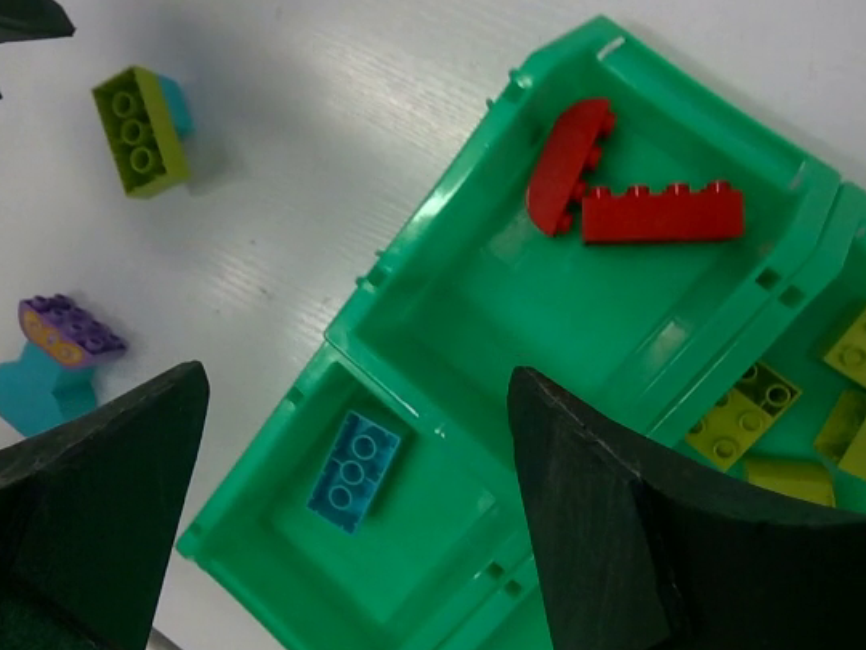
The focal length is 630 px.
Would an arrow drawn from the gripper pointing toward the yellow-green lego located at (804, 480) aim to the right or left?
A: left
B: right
B
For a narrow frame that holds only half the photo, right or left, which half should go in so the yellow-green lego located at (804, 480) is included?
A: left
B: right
B
